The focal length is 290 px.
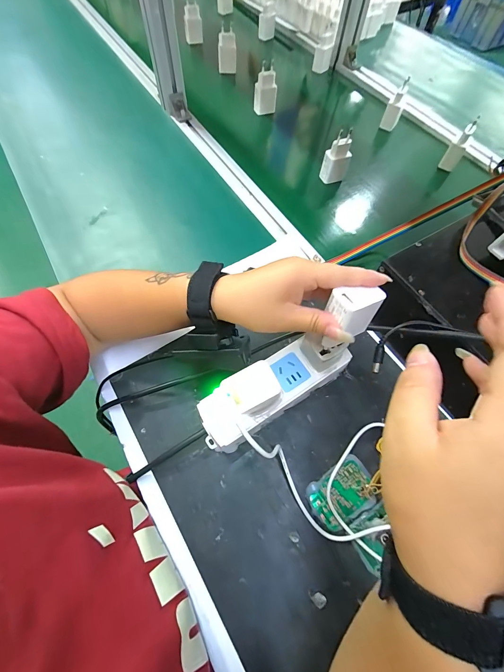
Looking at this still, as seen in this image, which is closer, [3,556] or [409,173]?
[3,556]

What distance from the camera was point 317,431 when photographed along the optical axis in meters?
0.312

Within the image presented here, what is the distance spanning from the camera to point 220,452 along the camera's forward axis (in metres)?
0.302

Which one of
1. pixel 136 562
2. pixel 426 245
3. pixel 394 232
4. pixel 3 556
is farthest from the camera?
pixel 394 232

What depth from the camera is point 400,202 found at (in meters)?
0.603

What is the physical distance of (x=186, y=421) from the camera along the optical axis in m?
0.318

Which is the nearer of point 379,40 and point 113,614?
point 113,614

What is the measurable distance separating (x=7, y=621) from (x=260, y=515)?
189 mm

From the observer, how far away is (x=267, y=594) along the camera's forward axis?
0.252m

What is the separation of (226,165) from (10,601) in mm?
578

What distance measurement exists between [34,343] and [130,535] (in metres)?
0.178

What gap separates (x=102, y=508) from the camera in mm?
228

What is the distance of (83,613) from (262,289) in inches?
9.38

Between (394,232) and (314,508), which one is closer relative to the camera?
(314,508)

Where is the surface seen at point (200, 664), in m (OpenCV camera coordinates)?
(-0.038, 0.241, 0.213)

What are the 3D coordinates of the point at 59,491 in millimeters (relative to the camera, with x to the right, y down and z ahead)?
(-136, 110, 206)

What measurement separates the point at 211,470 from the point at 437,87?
2.925 feet

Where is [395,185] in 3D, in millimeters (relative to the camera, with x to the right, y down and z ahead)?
(293, -308, 593)

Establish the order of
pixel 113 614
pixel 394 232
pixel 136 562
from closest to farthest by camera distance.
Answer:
pixel 113 614 → pixel 136 562 → pixel 394 232

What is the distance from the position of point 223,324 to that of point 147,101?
63.5cm

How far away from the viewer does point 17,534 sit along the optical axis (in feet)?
0.570

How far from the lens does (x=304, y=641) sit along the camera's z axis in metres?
0.235

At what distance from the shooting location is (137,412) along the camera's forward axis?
0.320 meters
